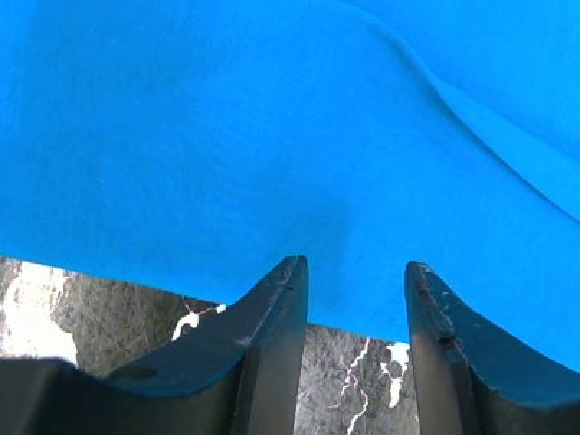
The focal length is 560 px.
[INFO] fingers to the teal cloth at (363, 72) forward along the gripper's axis: 89 millimeters
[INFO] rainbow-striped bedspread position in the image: not visible
